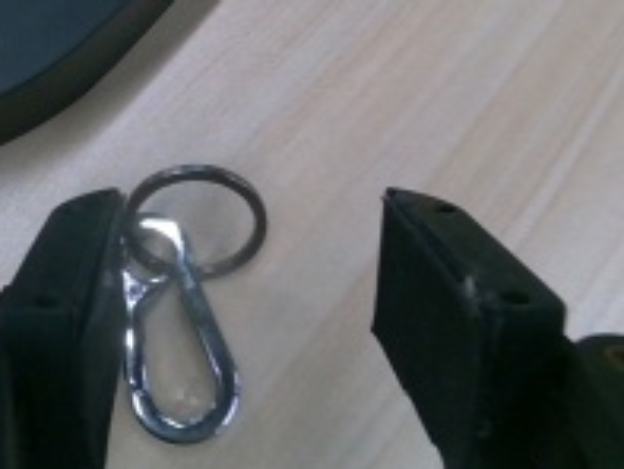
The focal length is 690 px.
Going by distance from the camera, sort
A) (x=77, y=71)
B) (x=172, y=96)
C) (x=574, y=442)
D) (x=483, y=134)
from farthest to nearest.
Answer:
(x=483, y=134) > (x=172, y=96) > (x=77, y=71) > (x=574, y=442)

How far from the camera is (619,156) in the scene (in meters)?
0.186

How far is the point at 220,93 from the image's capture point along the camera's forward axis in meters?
0.158

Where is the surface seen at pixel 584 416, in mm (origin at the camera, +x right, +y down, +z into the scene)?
(26, 17, 73)

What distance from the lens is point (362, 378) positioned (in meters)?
0.159

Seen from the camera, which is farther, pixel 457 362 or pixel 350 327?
pixel 350 327

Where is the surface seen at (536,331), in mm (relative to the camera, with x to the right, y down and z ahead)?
(23, 10, 77)

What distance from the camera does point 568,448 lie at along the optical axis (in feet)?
0.253

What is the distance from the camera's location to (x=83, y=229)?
87 mm

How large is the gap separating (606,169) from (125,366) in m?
0.126

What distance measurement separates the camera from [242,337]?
0.501 ft

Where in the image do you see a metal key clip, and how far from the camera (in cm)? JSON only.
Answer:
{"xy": [175, 327], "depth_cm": 14.9}

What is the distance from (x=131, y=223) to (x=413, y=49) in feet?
0.267

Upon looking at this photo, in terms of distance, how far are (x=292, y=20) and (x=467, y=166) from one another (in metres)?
0.055

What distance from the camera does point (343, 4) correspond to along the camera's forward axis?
0.170 metres

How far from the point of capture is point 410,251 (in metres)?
0.095

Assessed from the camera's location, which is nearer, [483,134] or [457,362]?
[457,362]
